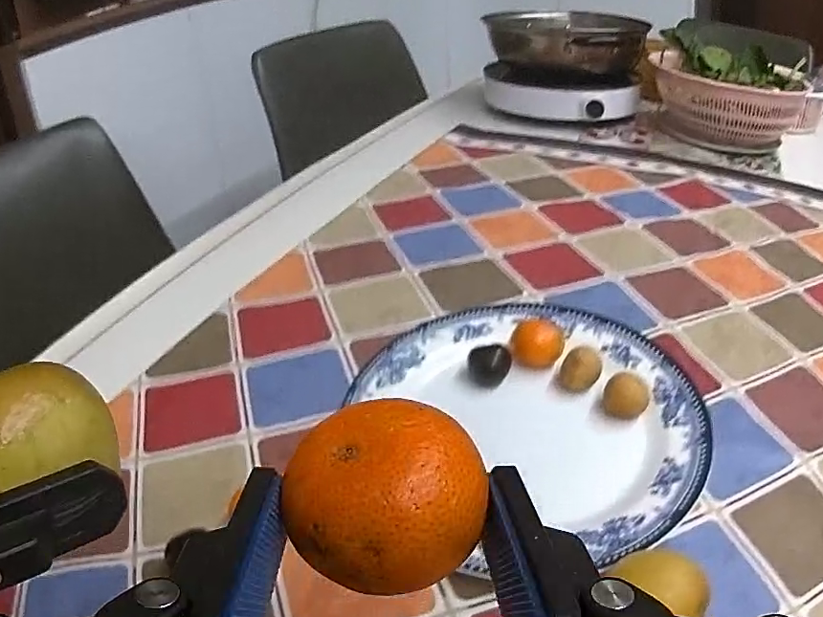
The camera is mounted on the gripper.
Question: Exchanging the orange seen at x=387, y=487 with the yellow fruit seen at x=26, y=423, does the orange seen at x=387, y=487 travel toward the image's right or left side?
Answer: left

Question: If the yellow fruit seen at x=26, y=423 were nudged slightly rightward in the image, would it get farther sideways from the orange seen at x=387, y=487?
Answer: no

